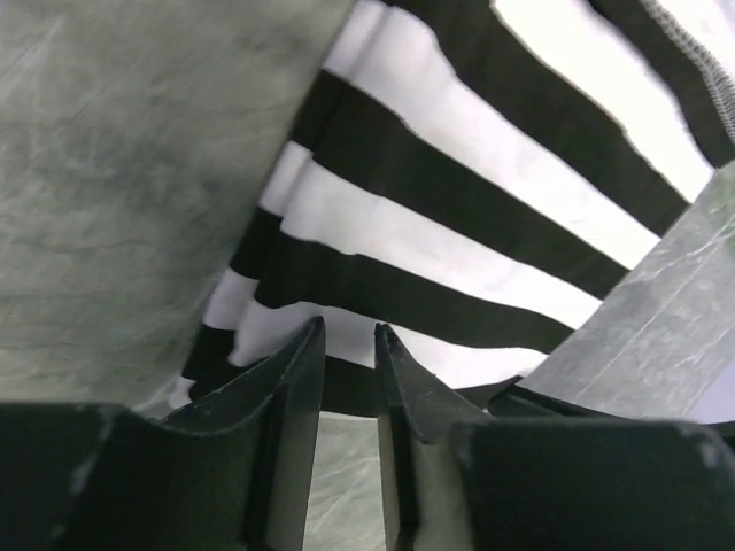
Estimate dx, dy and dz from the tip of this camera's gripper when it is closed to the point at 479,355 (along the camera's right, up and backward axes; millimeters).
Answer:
(55, -15, -43)

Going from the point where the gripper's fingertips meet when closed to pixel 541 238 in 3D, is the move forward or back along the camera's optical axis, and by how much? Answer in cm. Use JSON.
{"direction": "forward", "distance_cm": 2.5}

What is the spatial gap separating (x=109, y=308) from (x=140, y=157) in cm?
4.0

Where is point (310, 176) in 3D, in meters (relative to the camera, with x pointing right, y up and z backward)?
(-0.015, 0.028, -0.122)

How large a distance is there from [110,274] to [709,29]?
193 millimetres

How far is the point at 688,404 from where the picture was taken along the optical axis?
0.606m

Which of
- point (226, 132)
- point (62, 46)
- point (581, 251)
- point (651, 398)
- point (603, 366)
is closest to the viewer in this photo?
point (62, 46)

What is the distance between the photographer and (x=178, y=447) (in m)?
0.044

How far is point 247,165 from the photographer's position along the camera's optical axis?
115 millimetres

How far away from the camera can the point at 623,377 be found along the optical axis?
0.378 m

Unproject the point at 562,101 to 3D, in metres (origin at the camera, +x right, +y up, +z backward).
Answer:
(0.064, 0.058, -0.146)

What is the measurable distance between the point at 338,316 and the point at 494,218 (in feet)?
0.213

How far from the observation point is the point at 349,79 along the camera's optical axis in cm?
11.6

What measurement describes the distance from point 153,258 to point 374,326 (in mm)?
76

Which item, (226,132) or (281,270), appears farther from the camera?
(281,270)

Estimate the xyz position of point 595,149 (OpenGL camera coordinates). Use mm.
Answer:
(83, 46, -161)

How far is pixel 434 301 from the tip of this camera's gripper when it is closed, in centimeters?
3.6

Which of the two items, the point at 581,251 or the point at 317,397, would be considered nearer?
the point at 317,397

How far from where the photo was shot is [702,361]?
0.518 meters

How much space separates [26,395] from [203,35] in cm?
9.8

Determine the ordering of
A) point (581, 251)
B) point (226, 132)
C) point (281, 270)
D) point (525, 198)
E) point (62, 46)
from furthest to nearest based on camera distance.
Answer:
point (581, 251), point (525, 198), point (281, 270), point (226, 132), point (62, 46)

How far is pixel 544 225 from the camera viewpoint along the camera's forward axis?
0.564 feet

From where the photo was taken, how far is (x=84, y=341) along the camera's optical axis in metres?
0.114

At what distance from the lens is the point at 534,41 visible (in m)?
0.131

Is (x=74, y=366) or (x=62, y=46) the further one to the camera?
(x=74, y=366)

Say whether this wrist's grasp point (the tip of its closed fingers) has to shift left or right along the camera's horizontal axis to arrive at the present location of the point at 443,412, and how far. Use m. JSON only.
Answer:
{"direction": "right", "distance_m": 0.019}

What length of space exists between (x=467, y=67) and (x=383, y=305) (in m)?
0.079
